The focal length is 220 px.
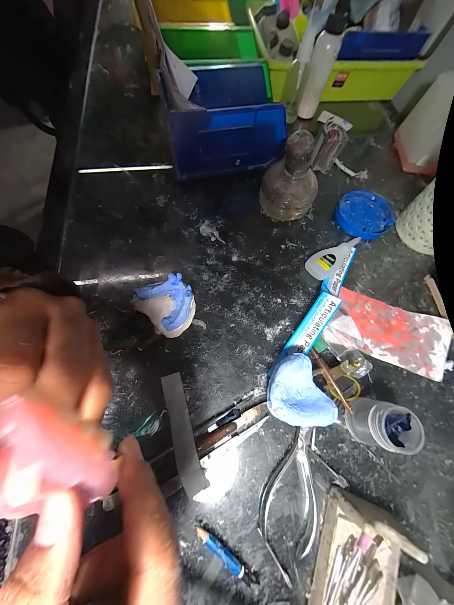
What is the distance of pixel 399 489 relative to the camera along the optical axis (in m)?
0.213

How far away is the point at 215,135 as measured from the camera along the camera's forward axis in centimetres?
28.8

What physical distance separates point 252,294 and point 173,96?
242mm

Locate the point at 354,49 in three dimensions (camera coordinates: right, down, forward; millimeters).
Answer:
(214, -423, 359)

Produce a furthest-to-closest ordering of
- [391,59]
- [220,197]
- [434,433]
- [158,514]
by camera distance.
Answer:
[391,59]
[220,197]
[434,433]
[158,514]

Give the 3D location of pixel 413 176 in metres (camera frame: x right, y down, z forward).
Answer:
(0.316, -0.213, 0.364)

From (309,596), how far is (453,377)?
263 millimetres

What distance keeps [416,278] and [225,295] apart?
264 mm

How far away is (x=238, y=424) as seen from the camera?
0.720 ft

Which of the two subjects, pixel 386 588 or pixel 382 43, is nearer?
pixel 386 588

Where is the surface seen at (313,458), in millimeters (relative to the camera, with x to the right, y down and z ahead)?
(87, 158, 217)

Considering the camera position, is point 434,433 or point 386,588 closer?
point 386,588

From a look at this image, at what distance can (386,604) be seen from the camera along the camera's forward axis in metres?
0.175

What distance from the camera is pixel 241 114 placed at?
10.69 inches

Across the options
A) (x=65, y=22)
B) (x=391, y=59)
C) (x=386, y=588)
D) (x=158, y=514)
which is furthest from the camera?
(x=65, y=22)

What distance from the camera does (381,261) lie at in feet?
0.996

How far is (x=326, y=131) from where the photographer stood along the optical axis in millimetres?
317

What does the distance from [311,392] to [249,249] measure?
19.0 cm

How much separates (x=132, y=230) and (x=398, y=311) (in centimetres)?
36.8

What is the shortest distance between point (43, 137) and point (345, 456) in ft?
7.238

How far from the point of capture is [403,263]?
12.03 inches

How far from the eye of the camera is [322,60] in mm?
327

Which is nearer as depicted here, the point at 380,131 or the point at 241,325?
the point at 241,325
